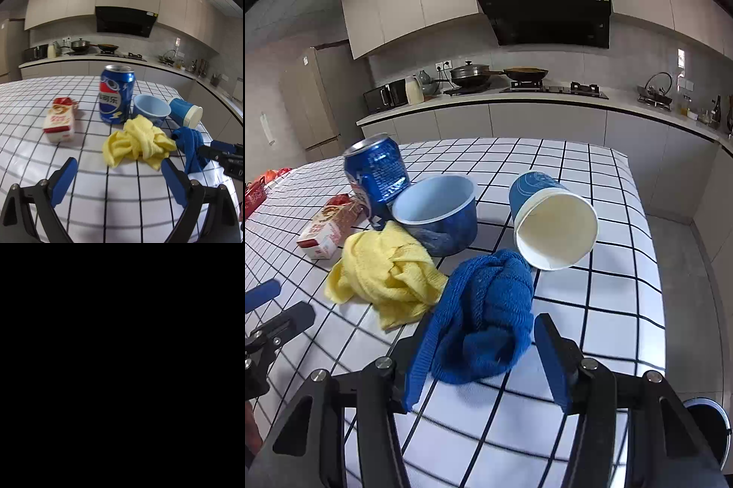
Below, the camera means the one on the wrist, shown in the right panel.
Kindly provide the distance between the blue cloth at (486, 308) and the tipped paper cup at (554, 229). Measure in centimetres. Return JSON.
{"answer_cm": 8.0}
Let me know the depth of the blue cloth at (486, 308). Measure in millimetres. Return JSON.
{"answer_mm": 136}
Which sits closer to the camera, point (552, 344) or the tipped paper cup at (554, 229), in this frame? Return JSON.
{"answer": "point (552, 344)"}
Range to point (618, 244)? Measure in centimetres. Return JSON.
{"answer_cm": 20.7}
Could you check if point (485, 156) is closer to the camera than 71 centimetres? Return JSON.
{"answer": true}
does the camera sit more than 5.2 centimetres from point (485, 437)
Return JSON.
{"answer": true}
